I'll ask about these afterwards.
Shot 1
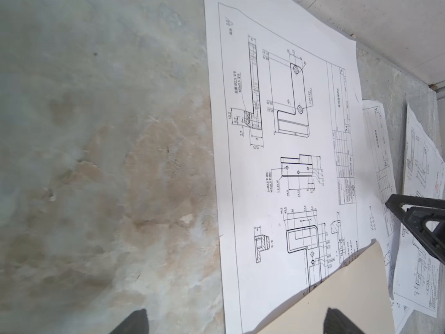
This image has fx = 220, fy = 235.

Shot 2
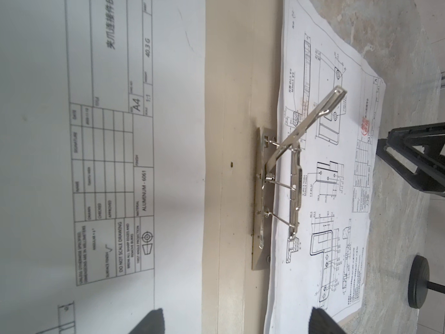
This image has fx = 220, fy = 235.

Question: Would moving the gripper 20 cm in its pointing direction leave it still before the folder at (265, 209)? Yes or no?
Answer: No.

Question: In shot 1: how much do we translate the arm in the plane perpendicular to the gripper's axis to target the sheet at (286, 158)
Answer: The lateral and vertical move bringing the gripper in line with the sheet at (286, 158) is 4.6 cm to the right and 2.8 cm up.

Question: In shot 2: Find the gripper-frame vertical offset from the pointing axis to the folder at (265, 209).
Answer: In the wrist view, the vertical jog that puts the tool tip in line with the folder at (265, 209) is 0.4 cm up.

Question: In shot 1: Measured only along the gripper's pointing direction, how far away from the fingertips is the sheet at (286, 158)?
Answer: The sheet at (286, 158) lies ahead of the gripper tips, along the gripper axis, by 12.4 cm.

